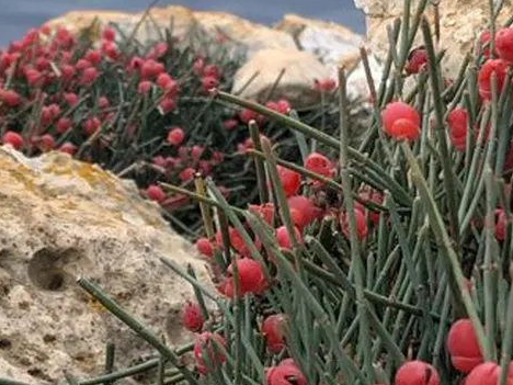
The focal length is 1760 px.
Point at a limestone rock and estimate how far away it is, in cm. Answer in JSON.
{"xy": [263, 45], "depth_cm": 233.6}
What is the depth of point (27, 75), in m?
1.641
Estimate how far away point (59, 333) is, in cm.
106.3
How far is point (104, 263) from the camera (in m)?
1.103
